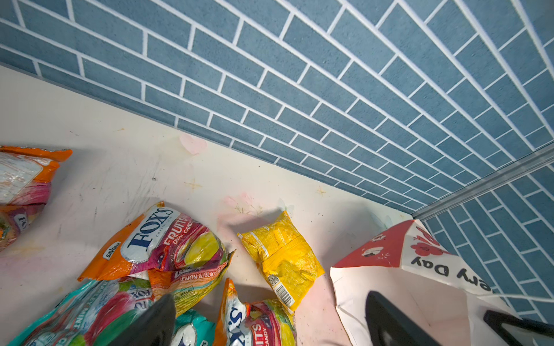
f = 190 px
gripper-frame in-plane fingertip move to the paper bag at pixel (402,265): Right by 19.2 centimetres; down by 12.6 centimetres.
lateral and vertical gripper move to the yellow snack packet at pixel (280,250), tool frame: Right by 2.0 centimetres; down by 13.2 centimetres.
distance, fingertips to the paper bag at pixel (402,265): 26.7 centimetres.
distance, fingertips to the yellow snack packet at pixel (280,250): 21.8 centimetres.
